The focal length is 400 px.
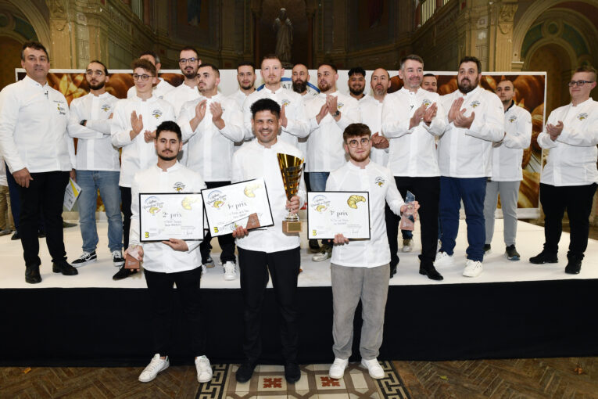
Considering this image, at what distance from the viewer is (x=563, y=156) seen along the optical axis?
11.9ft

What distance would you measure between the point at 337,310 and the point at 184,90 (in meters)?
2.63

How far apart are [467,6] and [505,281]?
8.28 meters

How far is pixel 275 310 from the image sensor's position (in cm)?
294

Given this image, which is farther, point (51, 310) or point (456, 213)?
point (456, 213)

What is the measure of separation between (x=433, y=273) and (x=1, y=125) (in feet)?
12.0

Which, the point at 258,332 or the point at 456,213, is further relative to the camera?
the point at 456,213

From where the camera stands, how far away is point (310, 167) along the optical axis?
419 cm

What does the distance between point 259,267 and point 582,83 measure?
10.8 feet

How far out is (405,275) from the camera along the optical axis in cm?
333

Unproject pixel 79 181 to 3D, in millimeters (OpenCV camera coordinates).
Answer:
(-2129, -178, 3832)

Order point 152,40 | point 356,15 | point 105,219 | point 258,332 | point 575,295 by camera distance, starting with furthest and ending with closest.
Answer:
point 356,15
point 152,40
point 105,219
point 575,295
point 258,332

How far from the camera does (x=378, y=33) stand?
14.5 m

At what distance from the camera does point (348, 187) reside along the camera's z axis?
260 cm

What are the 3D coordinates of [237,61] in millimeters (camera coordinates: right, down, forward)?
(-2474, -5527, 15836)

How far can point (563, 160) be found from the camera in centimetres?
361

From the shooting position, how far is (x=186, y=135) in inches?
129

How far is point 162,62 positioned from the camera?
1377 cm

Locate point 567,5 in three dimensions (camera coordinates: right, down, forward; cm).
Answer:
(699, -506, 1030)

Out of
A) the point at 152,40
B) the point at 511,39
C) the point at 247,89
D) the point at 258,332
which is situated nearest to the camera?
the point at 258,332

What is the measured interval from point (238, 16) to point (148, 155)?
565 inches

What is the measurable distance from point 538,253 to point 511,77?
404 cm

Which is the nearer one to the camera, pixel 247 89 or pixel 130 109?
pixel 130 109
